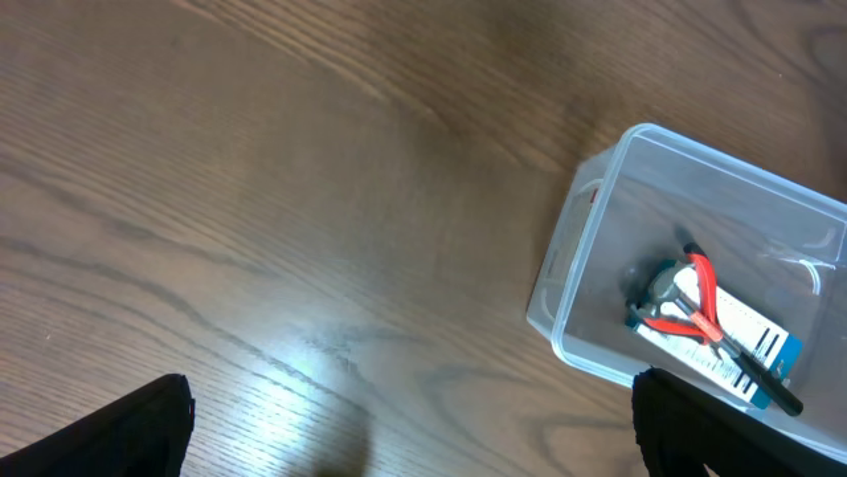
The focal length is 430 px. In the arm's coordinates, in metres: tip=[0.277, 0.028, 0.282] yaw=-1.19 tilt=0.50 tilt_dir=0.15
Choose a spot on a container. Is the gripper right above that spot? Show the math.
Container: at (663, 192)
Spot straight below the gripper: (384, 286)
Gap right in the image ~ 0.266 m
Gap up in the image ~ 0.091 m
Image right, in the arm's axes = (cos(yaw), sin(yaw)) = (cos(-1.19), sin(-1.19)) = (0.372, -0.928)
Image up, in the arm's axes = (-sin(yaw), cos(yaw)) = (0.928, 0.372)
Move = gap right * image right + gap up * image up = 0.266 * (0.372, -0.928) + 0.091 * (0.928, 0.372) = (0.183, -0.213) m
Goal = tip + move = (0.277, 0.028) + (0.183, -0.213) = (0.460, -0.185) m
Distance to move = sqrt(0.183**2 + (-0.213)**2) = 0.281 m
Lined up (within 0.02 m)? 0.281 >= 0.02, so no
